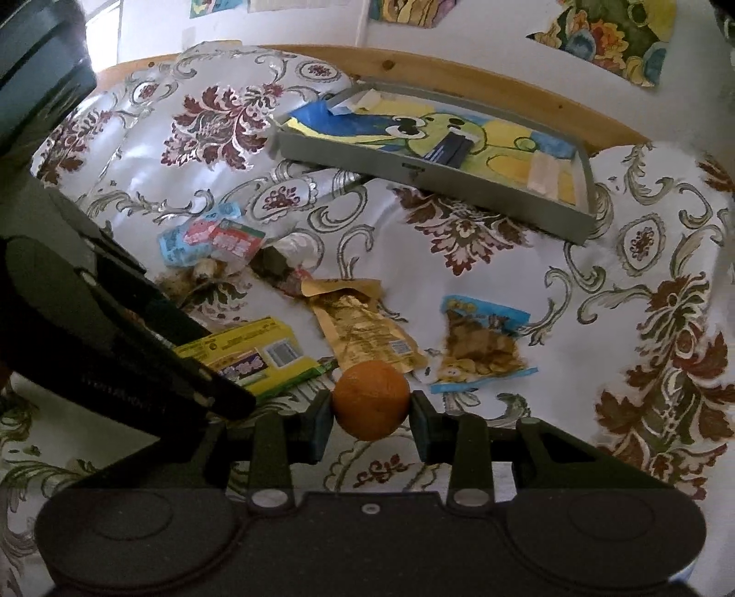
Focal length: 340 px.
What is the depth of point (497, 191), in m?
0.285
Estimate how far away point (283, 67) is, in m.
0.410
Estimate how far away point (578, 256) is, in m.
0.280
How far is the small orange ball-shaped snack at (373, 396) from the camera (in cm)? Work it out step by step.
Physical size ≈ 3.3 cm
Edge pixels: (345, 431), (396, 369)
Size in the image = sqrt((396 - 345)^2 + (431 - 369)^2) = 80 px
Depth = focal length * physical size / size in the image = 340 * 3.3 / 80 = 14.0 cm
